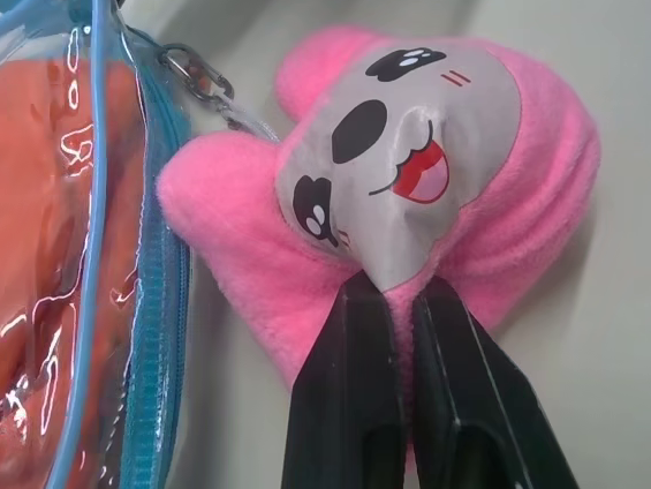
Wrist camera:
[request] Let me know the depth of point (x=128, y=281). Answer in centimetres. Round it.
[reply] 12
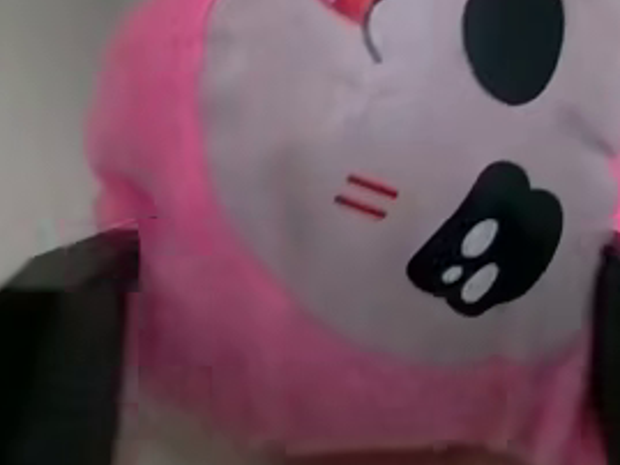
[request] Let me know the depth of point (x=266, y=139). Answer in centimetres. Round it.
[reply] 9
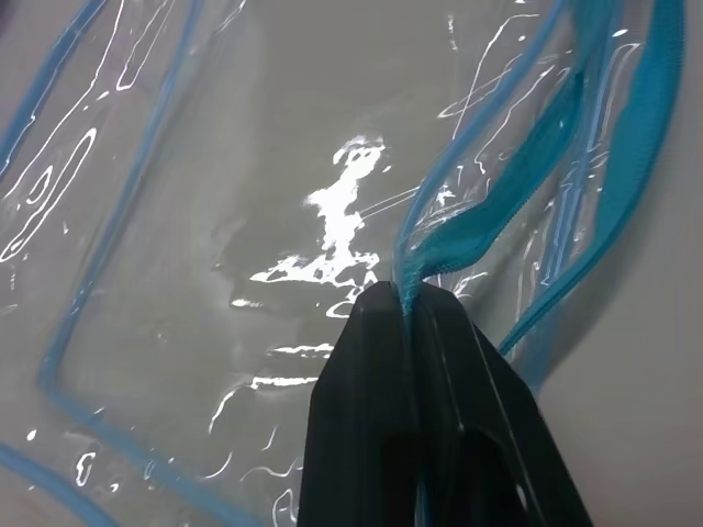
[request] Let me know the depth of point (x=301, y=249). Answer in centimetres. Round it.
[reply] 13
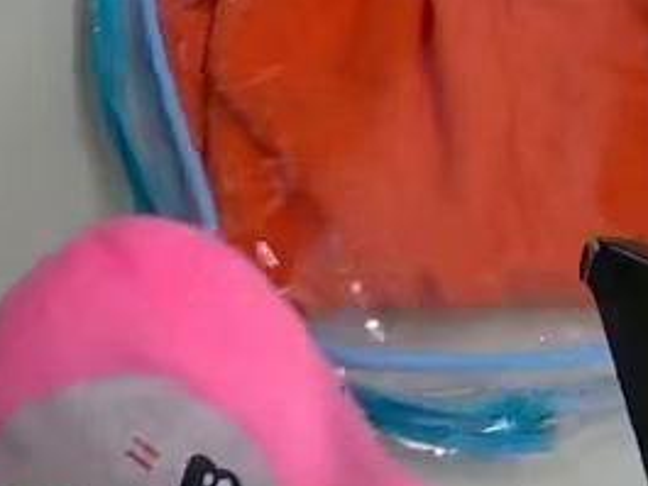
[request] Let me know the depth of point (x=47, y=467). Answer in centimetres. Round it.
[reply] 14
